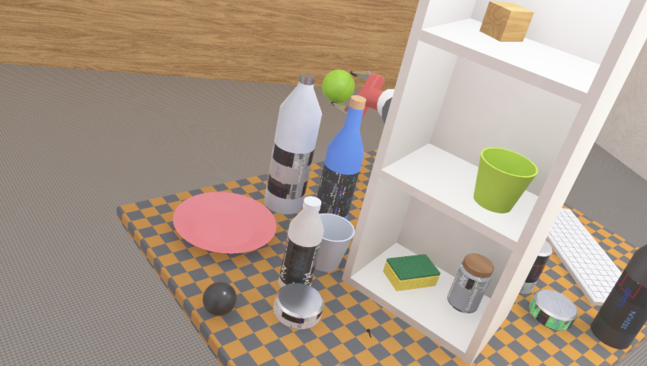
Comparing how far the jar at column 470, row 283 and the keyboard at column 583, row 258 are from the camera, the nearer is the jar.
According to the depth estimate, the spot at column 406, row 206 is 114.7 cm from the camera.
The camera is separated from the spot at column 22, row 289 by 199.3 cm.
